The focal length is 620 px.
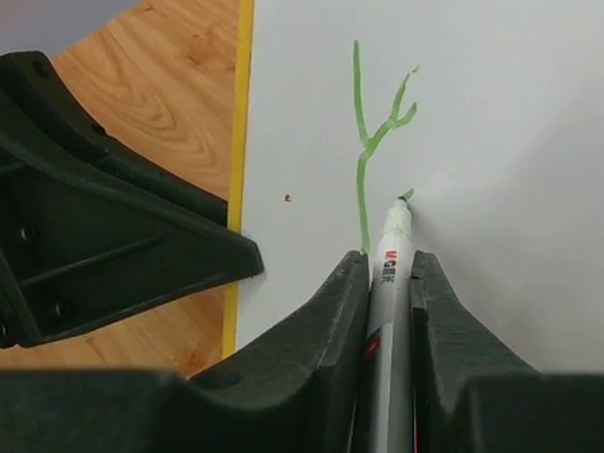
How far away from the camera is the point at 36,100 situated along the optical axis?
0.801ft

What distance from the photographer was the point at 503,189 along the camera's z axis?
0.566 ft

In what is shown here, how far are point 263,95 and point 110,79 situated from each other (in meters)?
0.34

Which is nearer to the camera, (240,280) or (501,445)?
(501,445)

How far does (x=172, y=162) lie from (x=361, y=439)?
14.45 inches

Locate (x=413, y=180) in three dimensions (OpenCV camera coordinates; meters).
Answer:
(0.035, -0.014, 0.188)

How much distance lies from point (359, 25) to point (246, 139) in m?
0.06

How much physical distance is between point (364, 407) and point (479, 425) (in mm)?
72

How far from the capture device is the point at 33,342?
0.776 feet

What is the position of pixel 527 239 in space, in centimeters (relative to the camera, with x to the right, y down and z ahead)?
(6.7, 0.4, 17.4)

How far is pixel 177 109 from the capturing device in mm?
472

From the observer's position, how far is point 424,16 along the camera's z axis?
0.551 feet

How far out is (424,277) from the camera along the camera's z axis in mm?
125

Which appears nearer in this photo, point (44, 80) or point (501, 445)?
point (501, 445)

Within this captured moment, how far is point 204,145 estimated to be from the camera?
0.45 meters

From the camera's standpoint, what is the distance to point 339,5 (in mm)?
181

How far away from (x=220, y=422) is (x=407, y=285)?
8.6 centimetres

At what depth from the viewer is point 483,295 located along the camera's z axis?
188mm

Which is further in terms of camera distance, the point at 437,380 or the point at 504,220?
the point at 504,220

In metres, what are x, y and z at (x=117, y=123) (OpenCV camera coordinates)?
(-0.133, -0.077, 0.483)

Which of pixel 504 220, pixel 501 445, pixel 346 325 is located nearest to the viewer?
pixel 501 445

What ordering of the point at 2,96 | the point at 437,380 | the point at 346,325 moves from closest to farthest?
the point at 437,380, the point at 346,325, the point at 2,96
